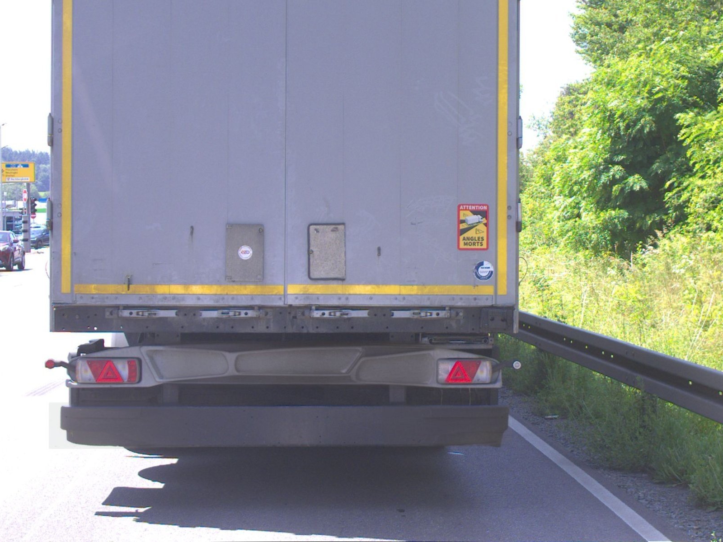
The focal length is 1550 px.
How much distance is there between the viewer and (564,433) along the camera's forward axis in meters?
12.5

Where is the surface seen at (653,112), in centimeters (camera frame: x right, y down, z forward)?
(541, -292, 2881)

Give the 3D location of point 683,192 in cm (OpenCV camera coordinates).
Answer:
(623, -150, 3007)

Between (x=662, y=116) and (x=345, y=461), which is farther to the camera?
(x=662, y=116)

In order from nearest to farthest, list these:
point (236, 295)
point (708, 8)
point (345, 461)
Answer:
point (236, 295)
point (345, 461)
point (708, 8)

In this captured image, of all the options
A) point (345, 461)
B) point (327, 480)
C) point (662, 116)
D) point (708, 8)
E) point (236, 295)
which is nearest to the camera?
point (236, 295)

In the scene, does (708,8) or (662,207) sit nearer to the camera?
(662,207)

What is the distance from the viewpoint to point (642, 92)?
29.2 metres

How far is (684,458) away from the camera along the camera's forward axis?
9.84 metres

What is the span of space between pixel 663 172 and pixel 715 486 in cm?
2081

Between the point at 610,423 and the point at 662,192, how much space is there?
17.6 meters

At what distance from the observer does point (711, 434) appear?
1109 centimetres

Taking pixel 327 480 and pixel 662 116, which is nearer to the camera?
pixel 327 480

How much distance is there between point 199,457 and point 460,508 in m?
2.60

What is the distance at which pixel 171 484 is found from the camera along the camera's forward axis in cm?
868

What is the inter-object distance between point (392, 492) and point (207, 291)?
73.6 inches

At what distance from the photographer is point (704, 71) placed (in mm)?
29273

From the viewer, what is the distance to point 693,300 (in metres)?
20.1

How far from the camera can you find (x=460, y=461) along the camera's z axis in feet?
35.0

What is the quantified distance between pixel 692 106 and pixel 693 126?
637mm

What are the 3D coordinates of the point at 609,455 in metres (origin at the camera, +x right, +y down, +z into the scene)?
(1.67, 1.24, 10.44)

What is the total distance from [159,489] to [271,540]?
159cm

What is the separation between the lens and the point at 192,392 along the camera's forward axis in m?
8.76
